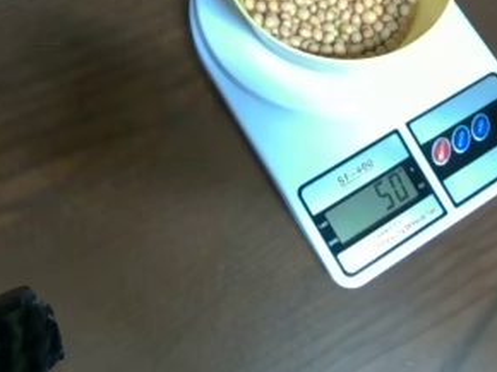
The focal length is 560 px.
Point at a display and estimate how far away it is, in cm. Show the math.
Location: (391, 191)
Endpoints: (333, 228), (410, 179)
Span in the image = sqrt((410 - 333)**2 + (228 - 179)**2) = 91 px
Physical span ~ 5.1 cm
Distance = focal length * physical span / span in the image = 560 * 5.1 / 91 = 31.4 cm
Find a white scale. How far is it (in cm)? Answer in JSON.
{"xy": [391, 141], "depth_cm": 31.3}
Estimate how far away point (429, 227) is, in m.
0.308
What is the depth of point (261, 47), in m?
0.295
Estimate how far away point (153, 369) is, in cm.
28.4
